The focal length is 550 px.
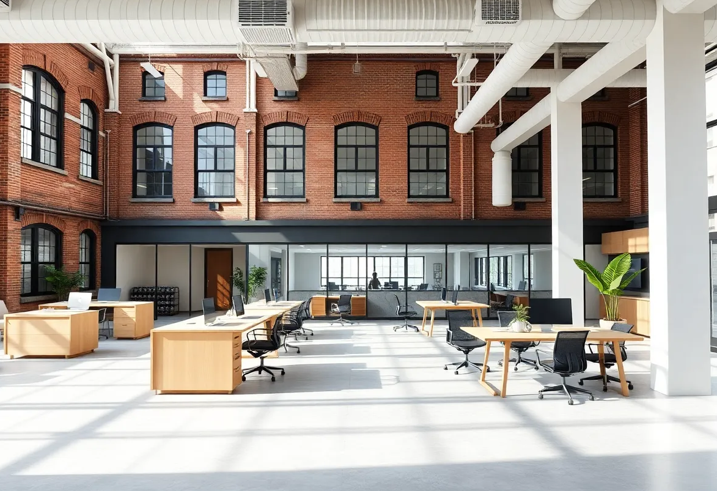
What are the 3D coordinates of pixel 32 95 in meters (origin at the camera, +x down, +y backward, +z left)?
(-3.51, -12.90, 7.61)

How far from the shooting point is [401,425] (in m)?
5.58

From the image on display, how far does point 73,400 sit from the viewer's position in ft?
22.0

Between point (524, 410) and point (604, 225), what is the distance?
36.4ft

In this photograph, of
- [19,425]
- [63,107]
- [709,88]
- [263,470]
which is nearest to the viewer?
[263,470]

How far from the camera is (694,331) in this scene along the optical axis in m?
6.91

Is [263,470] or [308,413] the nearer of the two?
[263,470]

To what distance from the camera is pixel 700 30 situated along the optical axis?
712 cm

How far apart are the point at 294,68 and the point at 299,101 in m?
1.43

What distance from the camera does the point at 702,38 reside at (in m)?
7.10

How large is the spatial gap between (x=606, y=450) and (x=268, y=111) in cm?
1328

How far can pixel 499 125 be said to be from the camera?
601 inches

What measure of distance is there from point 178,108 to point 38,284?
6136mm

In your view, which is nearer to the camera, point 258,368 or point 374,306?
point 258,368

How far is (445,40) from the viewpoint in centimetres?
797

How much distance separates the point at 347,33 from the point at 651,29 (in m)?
4.06

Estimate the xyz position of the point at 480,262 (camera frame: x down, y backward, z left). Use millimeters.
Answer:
(496, -15963, -3544)

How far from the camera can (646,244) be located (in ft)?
43.2

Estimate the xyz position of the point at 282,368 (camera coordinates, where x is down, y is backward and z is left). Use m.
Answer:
(1.84, -8.25, 1.14)

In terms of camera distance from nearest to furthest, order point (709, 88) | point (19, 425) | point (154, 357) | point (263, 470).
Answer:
point (263, 470) < point (19, 425) < point (154, 357) < point (709, 88)

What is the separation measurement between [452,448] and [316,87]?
42.3 feet

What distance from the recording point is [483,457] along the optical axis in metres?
4.65
